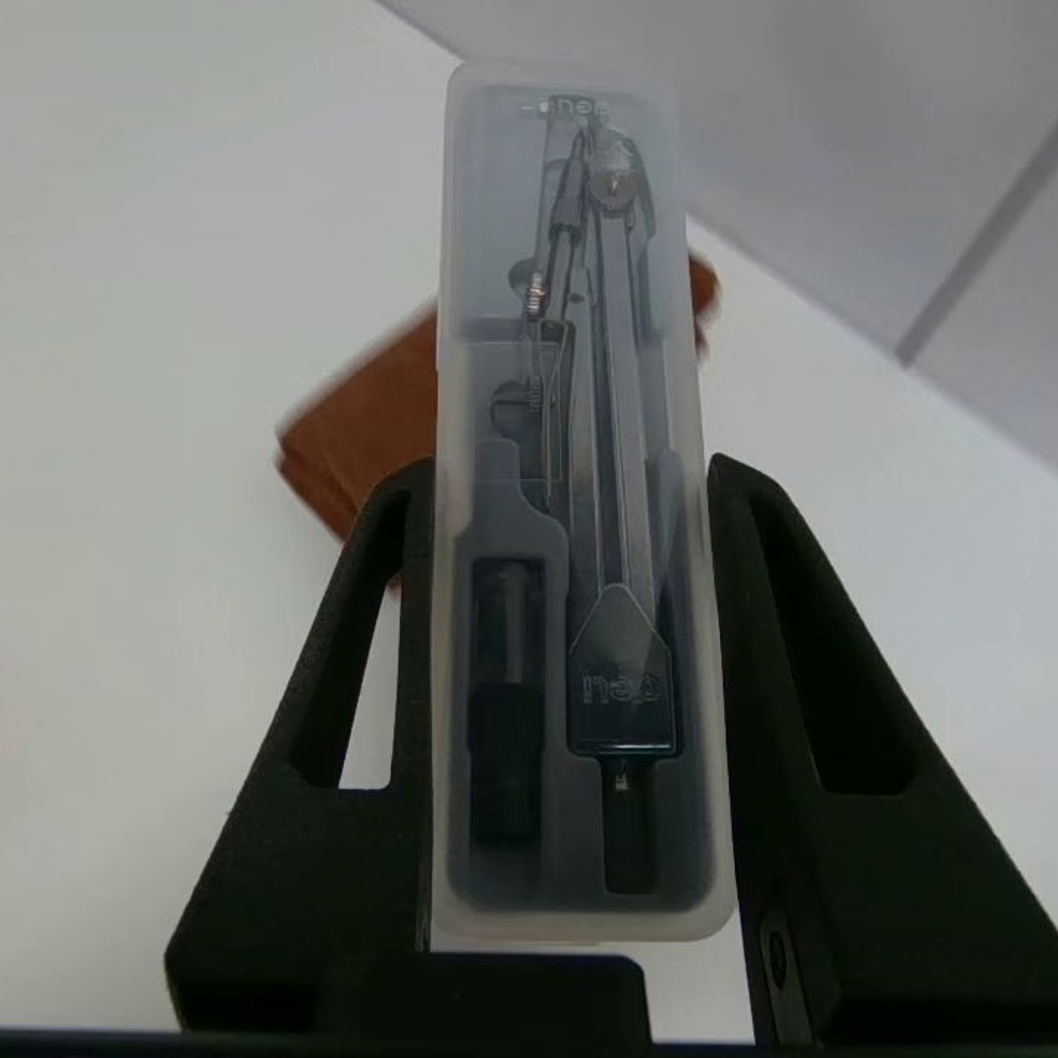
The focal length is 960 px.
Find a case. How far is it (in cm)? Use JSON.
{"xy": [582, 788], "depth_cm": 8.4}
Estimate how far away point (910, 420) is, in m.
0.43
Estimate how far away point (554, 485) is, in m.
0.09
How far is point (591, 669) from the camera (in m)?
0.09
